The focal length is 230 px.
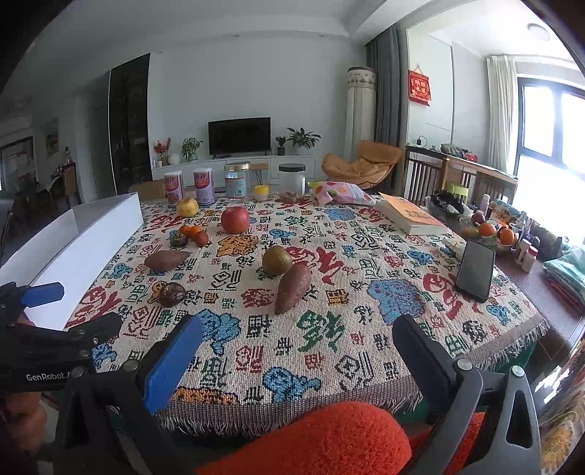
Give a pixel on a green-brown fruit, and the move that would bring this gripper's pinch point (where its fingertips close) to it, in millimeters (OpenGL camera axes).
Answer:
(277,260), offset (-29, 22, -212)

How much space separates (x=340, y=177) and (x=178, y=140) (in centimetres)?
232.5

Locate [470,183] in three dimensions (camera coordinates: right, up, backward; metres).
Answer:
(2.379, 0.921, -2.295)

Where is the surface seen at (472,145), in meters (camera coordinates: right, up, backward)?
(2.417, 1.447, -2.111)

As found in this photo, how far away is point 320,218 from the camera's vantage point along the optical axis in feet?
1.90

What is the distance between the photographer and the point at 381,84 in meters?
2.08

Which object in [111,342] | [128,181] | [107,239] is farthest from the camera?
[128,181]

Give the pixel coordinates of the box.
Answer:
(91,249)

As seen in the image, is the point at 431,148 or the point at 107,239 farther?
the point at 431,148

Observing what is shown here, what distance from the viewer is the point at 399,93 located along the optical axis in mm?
1934

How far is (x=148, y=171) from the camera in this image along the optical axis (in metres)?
2.63

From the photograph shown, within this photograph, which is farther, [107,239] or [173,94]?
[173,94]

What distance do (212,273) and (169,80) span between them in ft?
11.30

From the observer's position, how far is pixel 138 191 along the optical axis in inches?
95.26

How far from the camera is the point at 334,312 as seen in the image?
11.48 inches

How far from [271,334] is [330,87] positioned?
325.0 cm

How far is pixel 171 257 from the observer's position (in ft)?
1.17

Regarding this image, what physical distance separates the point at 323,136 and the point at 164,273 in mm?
2978

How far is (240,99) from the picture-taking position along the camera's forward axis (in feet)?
8.03
